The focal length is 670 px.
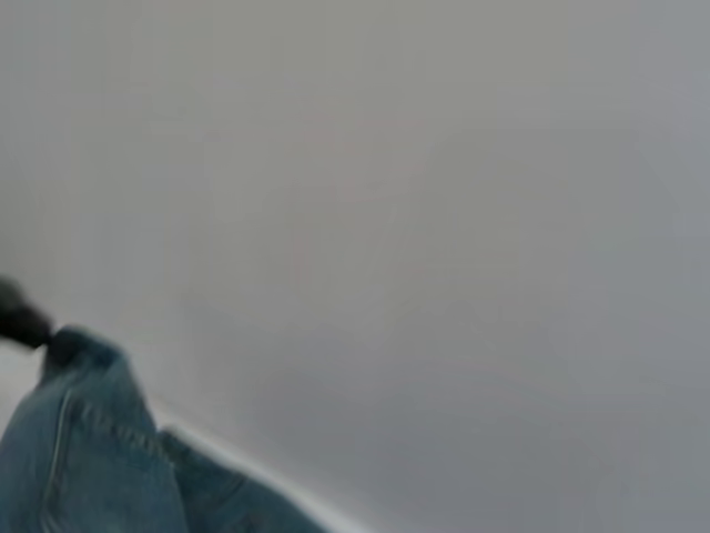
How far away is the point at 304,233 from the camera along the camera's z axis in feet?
1.64

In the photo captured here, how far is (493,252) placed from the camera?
41.9 cm

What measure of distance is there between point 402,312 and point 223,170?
187 mm

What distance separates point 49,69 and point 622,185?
539mm

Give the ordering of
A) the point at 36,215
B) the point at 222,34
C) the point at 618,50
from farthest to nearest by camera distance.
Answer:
the point at 36,215
the point at 222,34
the point at 618,50

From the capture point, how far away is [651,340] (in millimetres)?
373

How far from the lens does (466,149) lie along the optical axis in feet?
1.33

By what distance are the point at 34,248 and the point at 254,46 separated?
394mm

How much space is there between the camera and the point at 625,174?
35.9 cm

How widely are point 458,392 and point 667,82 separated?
231 millimetres

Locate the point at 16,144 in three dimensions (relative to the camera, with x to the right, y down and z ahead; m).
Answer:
(-0.359, -0.128, 0.704)

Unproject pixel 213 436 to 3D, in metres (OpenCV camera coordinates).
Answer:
(-0.135, 0.153, 0.613)

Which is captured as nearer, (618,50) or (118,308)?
(618,50)

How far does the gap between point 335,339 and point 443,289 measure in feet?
0.34

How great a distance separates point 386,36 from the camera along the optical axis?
417mm

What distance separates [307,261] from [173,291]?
16.8 cm

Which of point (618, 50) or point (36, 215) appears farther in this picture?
point (36, 215)

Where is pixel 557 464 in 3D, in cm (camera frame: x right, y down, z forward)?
(12.1, 12.2, 42.1)

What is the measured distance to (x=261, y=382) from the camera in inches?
22.19

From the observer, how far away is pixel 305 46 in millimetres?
455

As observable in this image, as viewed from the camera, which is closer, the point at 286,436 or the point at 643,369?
the point at 643,369

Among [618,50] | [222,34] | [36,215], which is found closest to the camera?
[618,50]

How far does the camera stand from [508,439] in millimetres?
440
